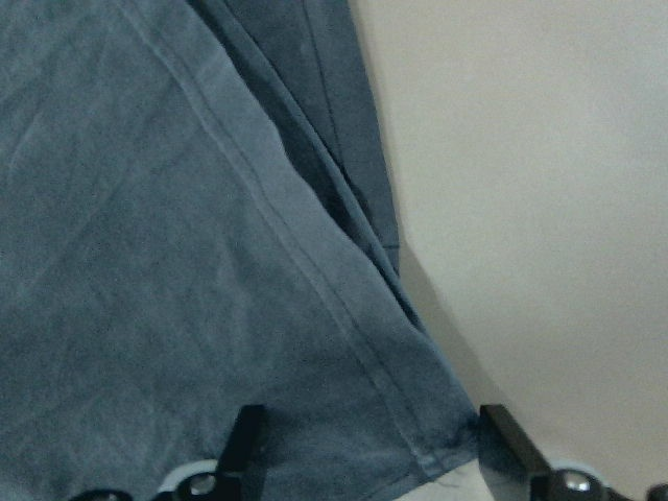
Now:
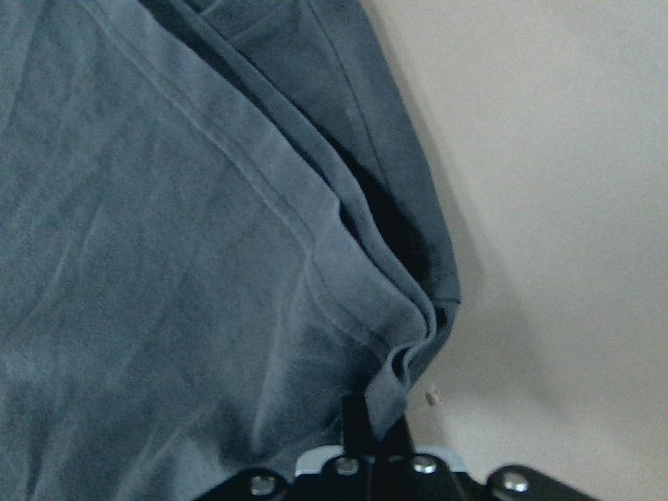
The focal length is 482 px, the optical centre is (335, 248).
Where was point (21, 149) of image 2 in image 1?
out of view
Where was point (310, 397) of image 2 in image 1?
[229, 329]
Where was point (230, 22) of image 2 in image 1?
out of view
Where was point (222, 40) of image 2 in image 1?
out of view
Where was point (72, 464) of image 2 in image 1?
out of view
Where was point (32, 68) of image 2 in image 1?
out of view
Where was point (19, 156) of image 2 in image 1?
out of view
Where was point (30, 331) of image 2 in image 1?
out of view
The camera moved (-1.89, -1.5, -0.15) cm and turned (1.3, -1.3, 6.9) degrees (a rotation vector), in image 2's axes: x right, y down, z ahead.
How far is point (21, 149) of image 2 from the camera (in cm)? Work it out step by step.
Match in image 1: out of view, so can't triangulate
Estimated depth ≈ 19.9 cm
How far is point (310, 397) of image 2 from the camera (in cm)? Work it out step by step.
Match in image 1: (229, 329)
Lens distortion: small
Corrected for the turn = (229, 329) rotated by (-1.3, 1.3, -6.9) degrees = (251, 351)
Disparity in x = 251 − 310 = -59 px
Pixels from centre = 251 − 335 = -84 px
Depth = (focal length × move right − pixels from centre × move ahead) / disparity = (482 × (-1.89) − (-84) × (-0.15)) / (-59) = (-910.98 − 12.6) / (-59) = -923.58 / (-59) = 15.7 cm
